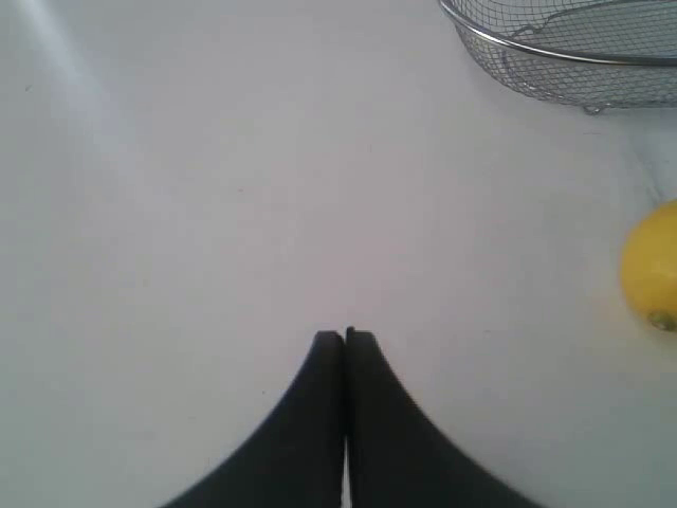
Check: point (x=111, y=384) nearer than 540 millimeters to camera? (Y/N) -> Y
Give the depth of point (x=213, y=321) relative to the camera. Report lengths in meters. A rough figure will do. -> 0.25 meters
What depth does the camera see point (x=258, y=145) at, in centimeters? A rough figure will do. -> 35 centimeters
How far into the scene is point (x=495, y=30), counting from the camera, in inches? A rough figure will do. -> 16 inches
